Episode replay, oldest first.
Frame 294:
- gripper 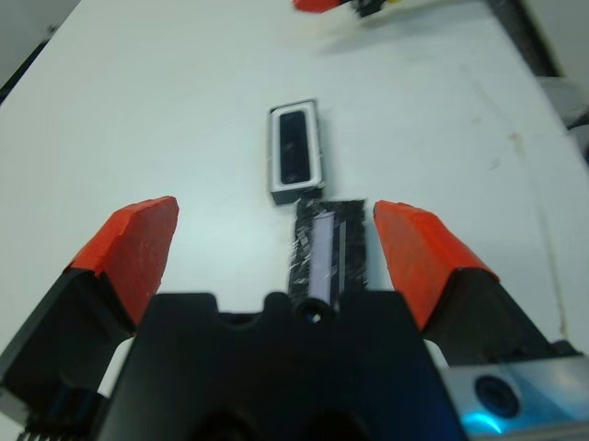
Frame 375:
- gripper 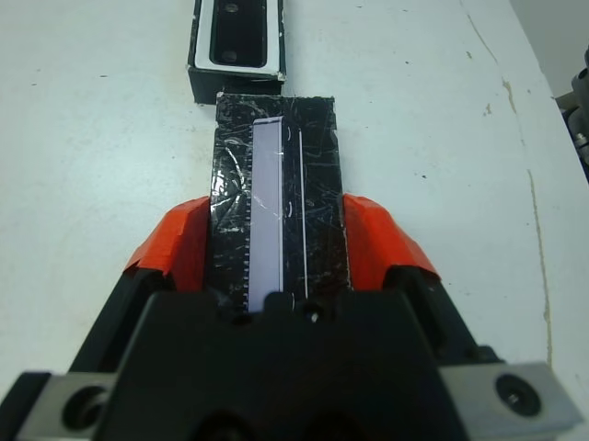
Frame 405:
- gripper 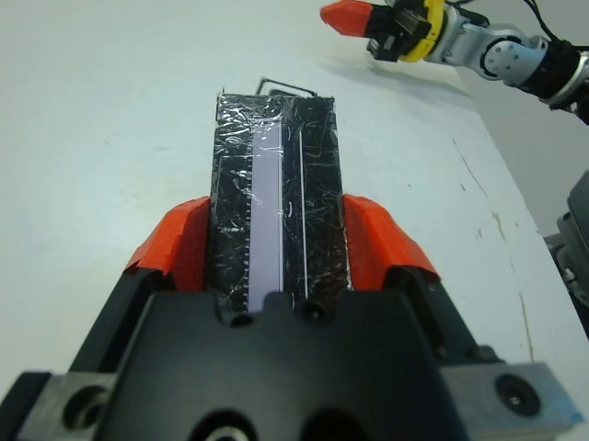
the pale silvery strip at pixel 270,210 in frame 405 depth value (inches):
4.7
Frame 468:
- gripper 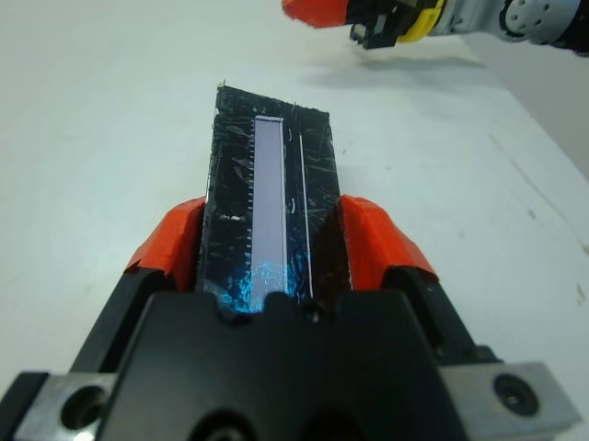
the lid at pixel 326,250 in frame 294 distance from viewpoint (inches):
8.0
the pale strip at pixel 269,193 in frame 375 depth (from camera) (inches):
4.6
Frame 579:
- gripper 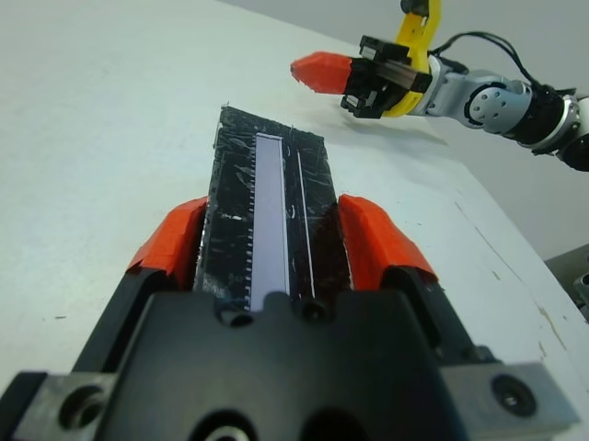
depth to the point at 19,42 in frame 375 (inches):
6.0
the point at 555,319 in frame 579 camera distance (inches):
6.9
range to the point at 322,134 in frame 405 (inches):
5.3
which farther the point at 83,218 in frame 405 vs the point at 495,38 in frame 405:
point at 495,38 in frame 405
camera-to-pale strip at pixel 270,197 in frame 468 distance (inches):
4.5
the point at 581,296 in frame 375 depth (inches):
5.8
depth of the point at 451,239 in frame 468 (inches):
5.9
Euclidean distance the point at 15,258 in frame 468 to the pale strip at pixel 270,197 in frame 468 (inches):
4.8
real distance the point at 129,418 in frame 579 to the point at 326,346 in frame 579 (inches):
1.3
